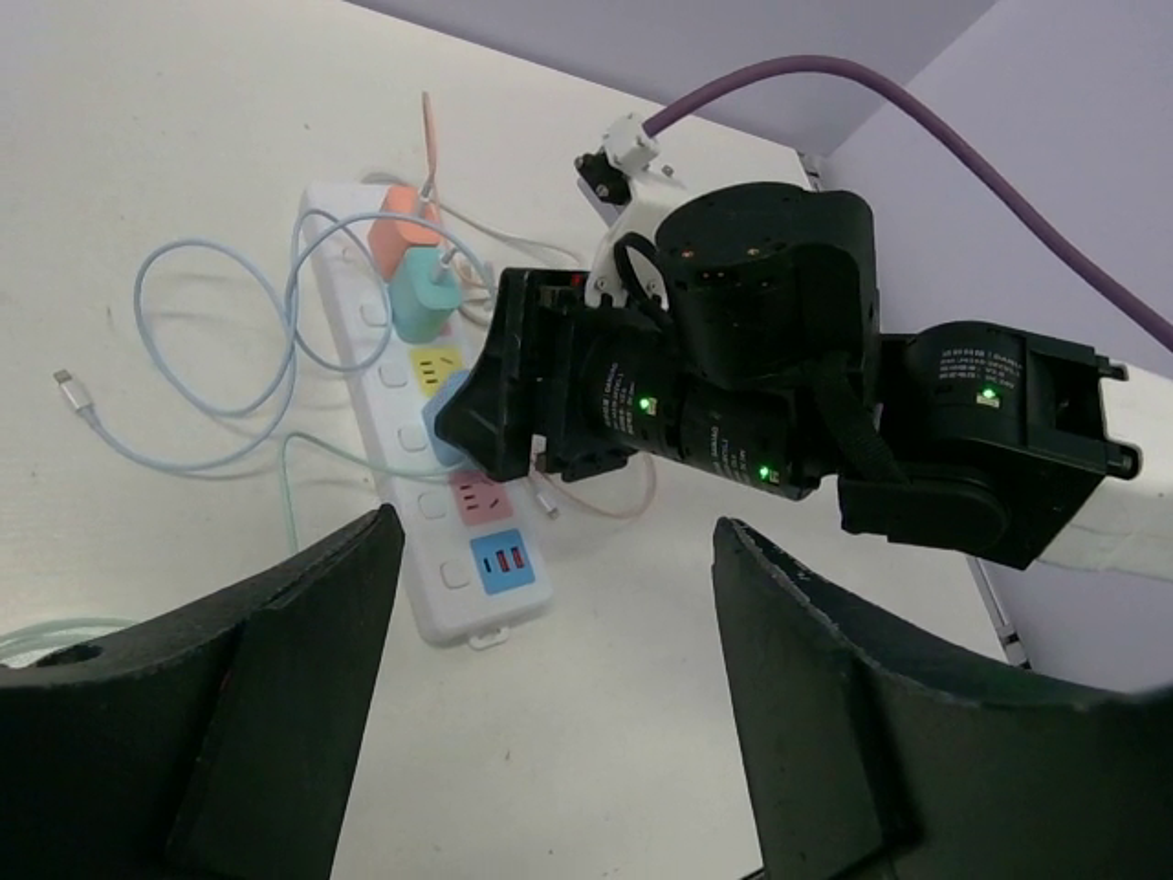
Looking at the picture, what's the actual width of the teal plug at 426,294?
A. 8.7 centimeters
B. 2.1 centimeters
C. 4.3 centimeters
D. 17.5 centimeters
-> C. 4.3 centimeters
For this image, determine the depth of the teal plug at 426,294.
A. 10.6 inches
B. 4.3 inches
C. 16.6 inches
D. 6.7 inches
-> C. 16.6 inches
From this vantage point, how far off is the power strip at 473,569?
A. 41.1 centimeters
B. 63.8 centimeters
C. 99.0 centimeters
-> A. 41.1 centimeters
